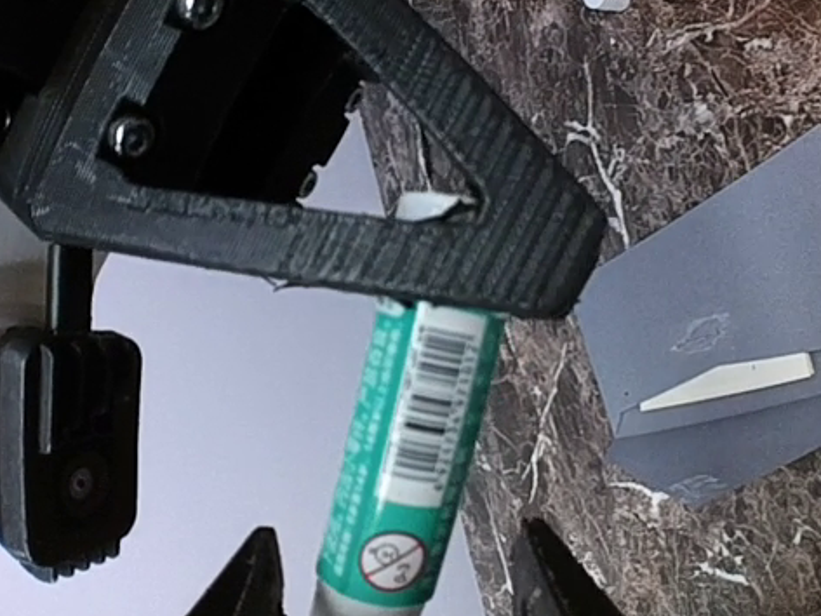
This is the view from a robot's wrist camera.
To reach the green-and-white glue stick at (432, 354), how far do I go left or right, up or down, forward or back in centimeters?
=> My fingers reach the green-and-white glue stick at (432, 354) once I move 0.4 cm right, 4.2 cm up and 0.1 cm forward.
How far are the gripper fingertips from the envelope at (745, 331) in centimeters?
=> Straight-line range from the fingertips to the envelope at (745, 331): 24.1 cm.
